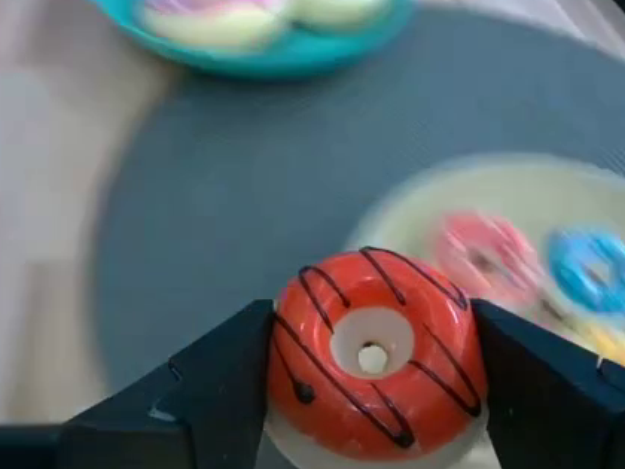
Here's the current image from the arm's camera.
1. How far is the pale-yellow plate located at [529, 189] from me, looking through this camera in cm? Spell it out. If something is missing from the image, reply "None".
twenty-three centimetres
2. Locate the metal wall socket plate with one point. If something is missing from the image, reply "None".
None
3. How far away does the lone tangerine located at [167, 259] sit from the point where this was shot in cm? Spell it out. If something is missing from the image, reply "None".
None
